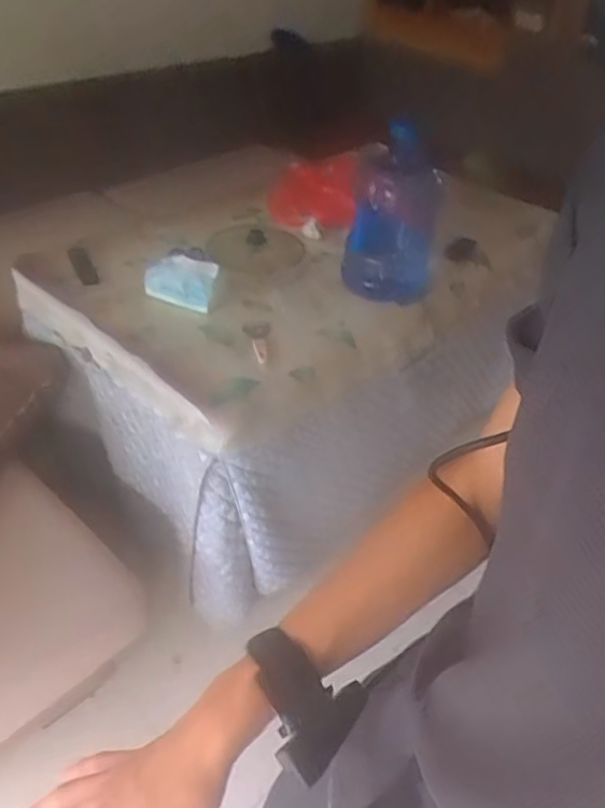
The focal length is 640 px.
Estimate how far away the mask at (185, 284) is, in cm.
144.9
